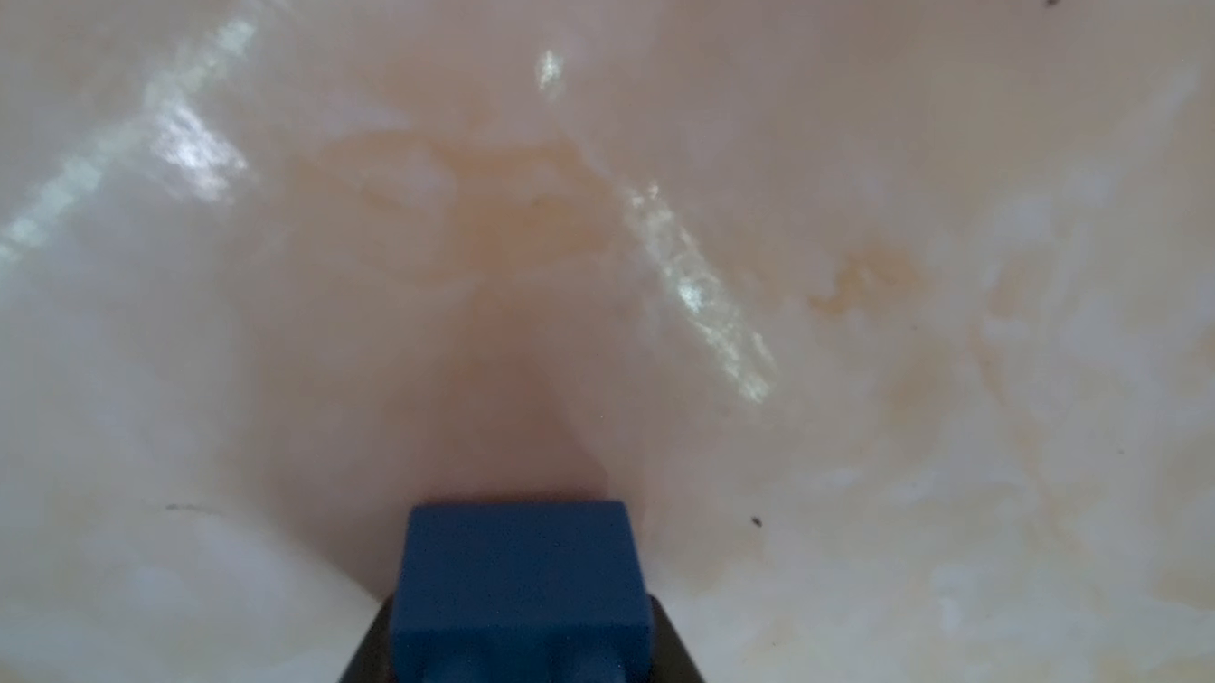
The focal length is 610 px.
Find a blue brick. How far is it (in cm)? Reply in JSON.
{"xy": [522, 609], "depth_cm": 7.5}
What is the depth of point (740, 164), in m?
0.07
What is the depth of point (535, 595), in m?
0.08
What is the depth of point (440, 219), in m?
0.07
